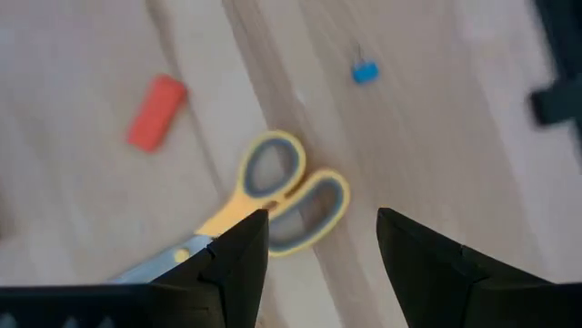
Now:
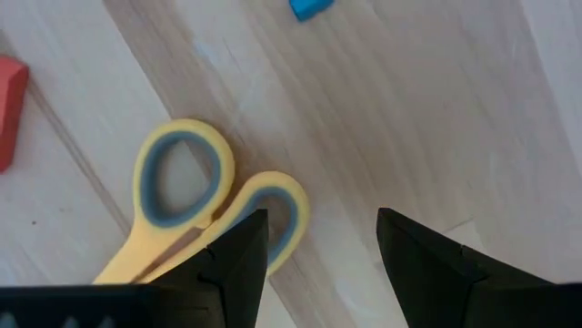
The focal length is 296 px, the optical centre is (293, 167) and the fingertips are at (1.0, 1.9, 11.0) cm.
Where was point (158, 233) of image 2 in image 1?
[250, 201]
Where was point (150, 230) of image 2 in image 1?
[245, 198]
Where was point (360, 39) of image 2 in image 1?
[392, 99]
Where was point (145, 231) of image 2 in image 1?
[242, 199]
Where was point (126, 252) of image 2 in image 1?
[227, 211]
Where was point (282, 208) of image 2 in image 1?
[331, 194]
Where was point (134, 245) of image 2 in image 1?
[233, 206]
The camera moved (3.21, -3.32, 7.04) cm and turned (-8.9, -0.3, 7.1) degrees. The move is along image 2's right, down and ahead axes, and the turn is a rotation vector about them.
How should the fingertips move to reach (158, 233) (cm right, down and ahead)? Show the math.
In image 1: (250, 201)
Lens distortion: small
With the camera's turn undone = (250, 201) rotated by (8.9, 0.3, -7.1) degrees = (254, 160)
Shift in x = 254 − 158 = 96 px
Pixels from centre = 254 − 293 = -39 px
Depth = (focal length × move right − pixels from centre × move ahead) ÷ shift = (296 × 3.21 − (-39) × 7.04) ÷ 96 = (950.16 − (-274.56)) ÷ 96 = 1224.72 ÷ 96 = 12.8 cm
Right of the camera = (x − centre x) × depth ÷ focal length = (158 − 293) × 12.8 ÷ 296 = -5.8 cm
Down from the camera = (y − centre y) × depth ÷ focal length = (233 − 167) × 12.8 ÷ 296 = 2.9 cm
From the fingertips = (right, down, depth) − fingertips = (-5.8, 2.9, 12.8) − (1.0, 1.9, 11.0) = (-6.8, 1.0, 1.8) cm
Between the fingers? no
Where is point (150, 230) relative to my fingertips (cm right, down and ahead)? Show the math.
In image 1: (245, 198)
Lens distortion: small
With the camera's turn undone = (245, 198) rotated by (8.9, 0.3, -7.1) degrees = (248, 158)
Shift in x = 248 − 150 = 98 px
Pixels from centre = 248 − 293 = -45 px
Depth = (focal length × move right − pixels from centre × move ahead) ÷ shift = (296 × 3.21 − (-45) × 7.04) ÷ 98 = (950.16 − (-316.8)) ÷ 98 = 1266.96 ÷ 98 = 12.9 cm
Right of the camera = (x − centre x) × depth ÷ focal length = (150 − 293) × 12.9 ÷ 296 = -6.2 cm
Down from the camera = (y − centre y) × depth ÷ focal length = (230 − 167) × 12.9 ÷ 296 = 2.7 cm
From the fingertips = (right, down, depth) − fingertips = (-6.2, 2.7, 12.9) − (1.0, 1.9, 11.0) = (-7.2, 0.8, 1.9) cm
Between the fingers? no
